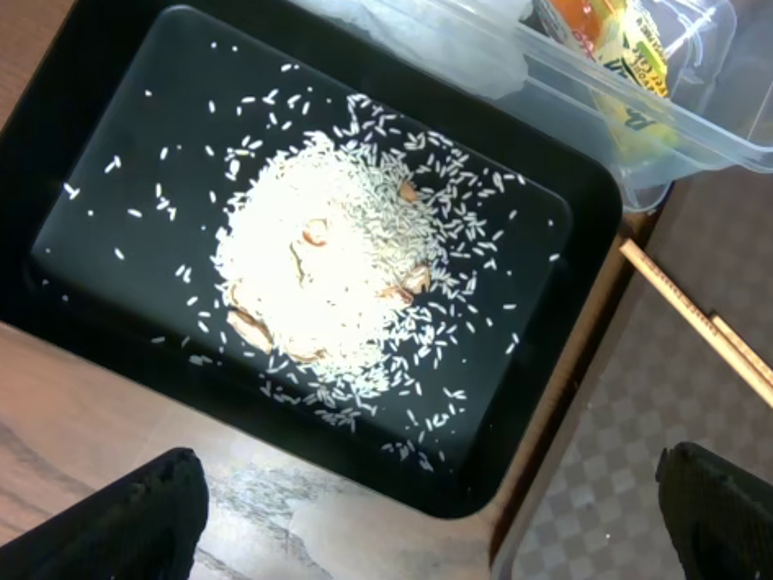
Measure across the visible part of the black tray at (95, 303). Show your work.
Real size ~ 27.5 cm
Edge pixels: (20, 104), (559, 352)
Apparent size = sqrt((559 - 20)**2 + (352 - 104)**2) = 593 px
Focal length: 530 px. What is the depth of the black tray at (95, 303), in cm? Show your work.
Depth = focal length * real size / apparent size = 530 * 27.5 / 593 = 24.6 cm
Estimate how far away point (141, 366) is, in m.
0.26
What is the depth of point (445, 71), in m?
0.27
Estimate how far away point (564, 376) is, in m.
0.29
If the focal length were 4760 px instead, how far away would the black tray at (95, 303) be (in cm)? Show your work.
Depth = focal length * real size / apparent size = 4760 * 27.5 / 593 = 220.7 cm
